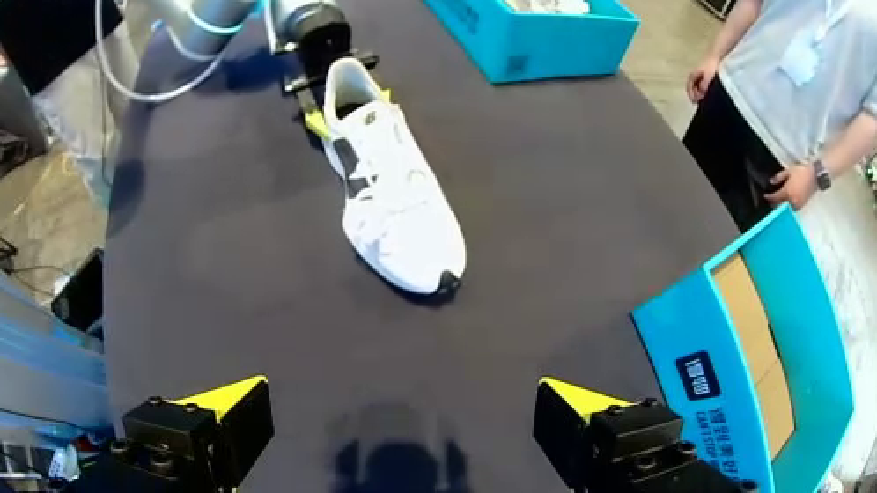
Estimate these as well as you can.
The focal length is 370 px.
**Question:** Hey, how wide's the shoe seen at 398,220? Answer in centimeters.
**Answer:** Around 9.4 cm.

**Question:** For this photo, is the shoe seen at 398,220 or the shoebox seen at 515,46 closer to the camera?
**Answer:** The shoe.

